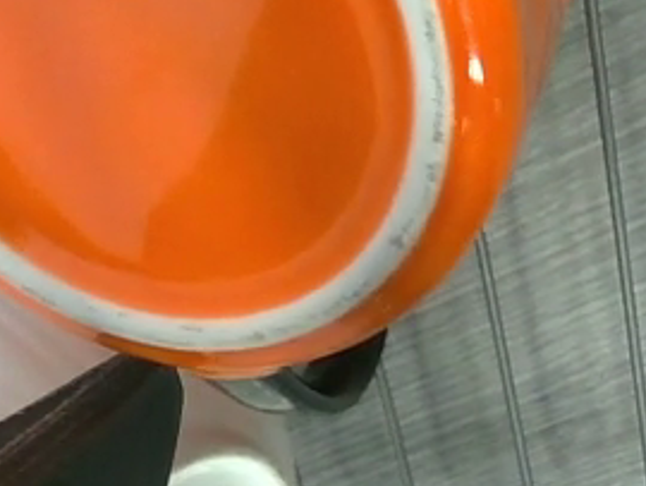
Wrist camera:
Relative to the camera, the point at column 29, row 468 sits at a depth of 10 cm.
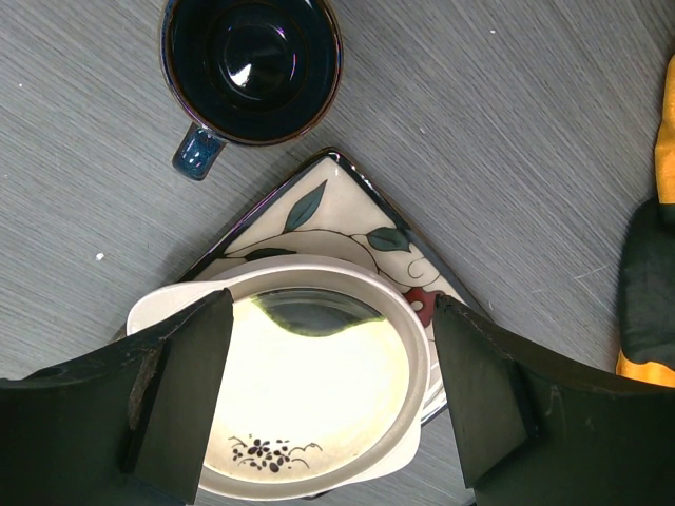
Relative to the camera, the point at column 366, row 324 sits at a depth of 25 cm.
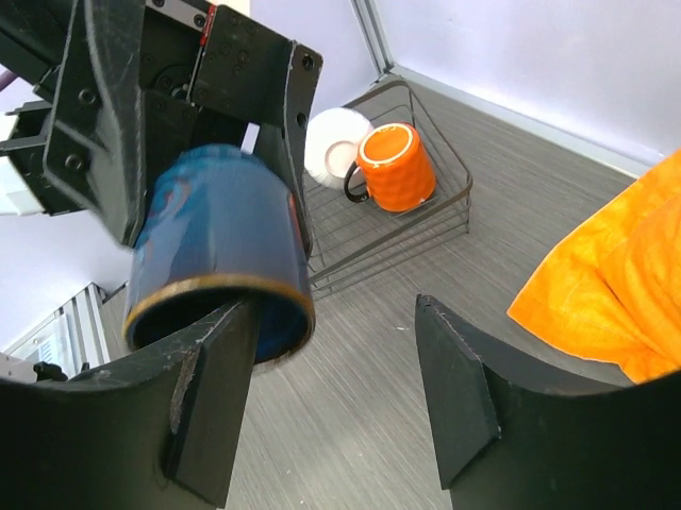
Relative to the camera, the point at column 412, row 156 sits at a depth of 51 cm.
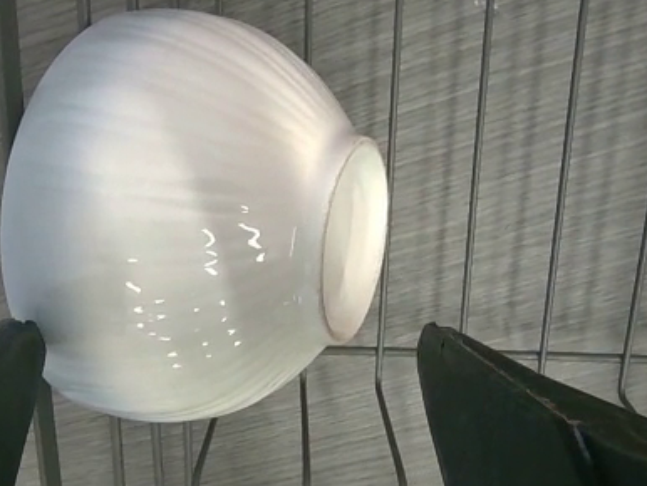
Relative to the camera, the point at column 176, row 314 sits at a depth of 14 cm.
